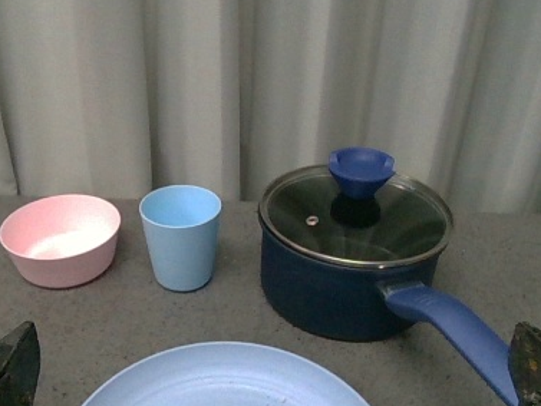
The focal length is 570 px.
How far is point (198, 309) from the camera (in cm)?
54.2
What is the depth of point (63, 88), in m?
0.644
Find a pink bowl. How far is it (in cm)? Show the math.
Pixel: (58, 238)
Edges: (0, 241), (116, 241)
Size in pixels = 116 - 0 = 116 px
Physical size ≈ 11.6 cm
Distance from the camera = focal length · physical size / size in pixels = 570 · 11.6 / 116 = 57.0 cm
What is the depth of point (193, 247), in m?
0.529
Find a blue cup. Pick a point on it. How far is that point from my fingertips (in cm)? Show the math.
Where the fingertips would meet: at (260, 337), depth ≈ 10.0 cm
Blue cup: at (178, 273), depth ≈ 54.6 cm
Ahead = object depth - fingertip depth = 54.6 - 10.0 = 44.6 cm
Right of the fingertips ≈ -4.3 cm
Down from the fingertips ≈ 3.9 cm
Straight-line distance = √(ahead² + right² + down²) = √(44.6² + (-4.3)² + 3.9²) = 45.0 cm
